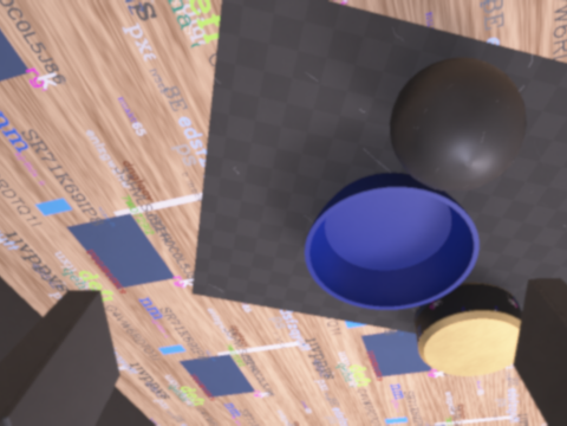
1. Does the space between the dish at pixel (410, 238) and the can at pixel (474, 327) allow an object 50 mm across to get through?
No.
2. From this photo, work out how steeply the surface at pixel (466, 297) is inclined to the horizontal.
90°.
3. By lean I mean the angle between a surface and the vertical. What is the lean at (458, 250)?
21°.
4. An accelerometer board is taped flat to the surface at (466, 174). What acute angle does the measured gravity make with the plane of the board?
77°.
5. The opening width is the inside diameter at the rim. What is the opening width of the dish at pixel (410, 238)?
107 mm.
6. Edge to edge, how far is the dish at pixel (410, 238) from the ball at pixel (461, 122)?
12 mm.
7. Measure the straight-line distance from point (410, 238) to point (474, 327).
84 mm.
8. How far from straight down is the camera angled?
41°.
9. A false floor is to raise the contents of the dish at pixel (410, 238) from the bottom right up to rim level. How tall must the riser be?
27 mm.
